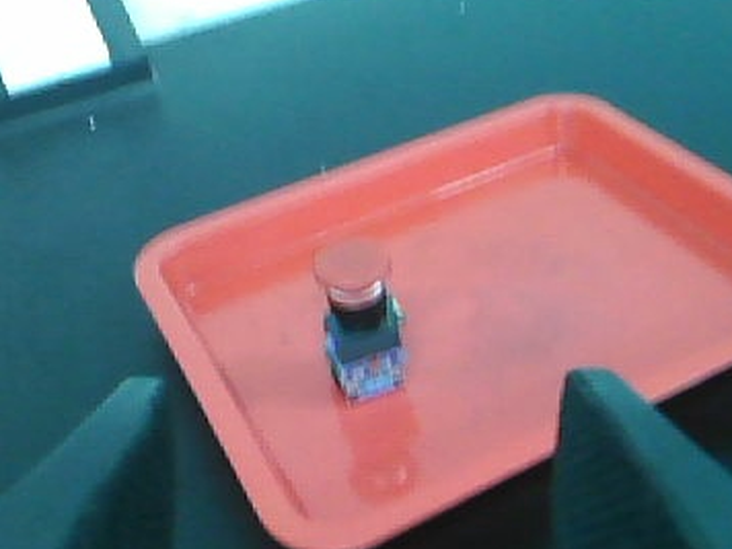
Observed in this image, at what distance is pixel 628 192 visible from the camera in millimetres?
645

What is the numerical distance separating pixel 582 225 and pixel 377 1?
16.05 inches

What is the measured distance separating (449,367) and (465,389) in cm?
2.0

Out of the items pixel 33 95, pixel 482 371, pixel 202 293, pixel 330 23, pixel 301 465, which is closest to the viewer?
pixel 301 465

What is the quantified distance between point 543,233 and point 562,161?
86 millimetres

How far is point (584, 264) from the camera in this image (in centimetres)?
59.2

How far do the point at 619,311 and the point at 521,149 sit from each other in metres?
0.17

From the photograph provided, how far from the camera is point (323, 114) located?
2.566 ft

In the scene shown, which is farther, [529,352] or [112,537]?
[529,352]

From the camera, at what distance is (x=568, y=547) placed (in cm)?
11.9

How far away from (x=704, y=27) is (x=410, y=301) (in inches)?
16.20

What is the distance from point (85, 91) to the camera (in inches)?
32.76

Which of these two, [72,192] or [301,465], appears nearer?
[301,465]

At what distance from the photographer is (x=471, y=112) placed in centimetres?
75.6

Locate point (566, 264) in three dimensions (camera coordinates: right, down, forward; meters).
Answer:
(0.117, -0.006, 0.593)

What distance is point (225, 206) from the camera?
0.69 m

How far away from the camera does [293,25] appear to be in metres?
0.92

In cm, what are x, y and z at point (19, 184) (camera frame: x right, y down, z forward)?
(-25.4, -6.7, 74.8)

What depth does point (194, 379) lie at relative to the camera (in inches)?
20.07

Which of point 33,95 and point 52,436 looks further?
point 33,95

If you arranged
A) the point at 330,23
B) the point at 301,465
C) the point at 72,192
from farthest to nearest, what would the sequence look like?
the point at 330,23
the point at 72,192
the point at 301,465

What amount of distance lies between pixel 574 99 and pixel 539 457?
12.54 inches

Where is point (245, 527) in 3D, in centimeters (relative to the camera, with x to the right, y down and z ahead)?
(-5.4, 11.4, 47.4)
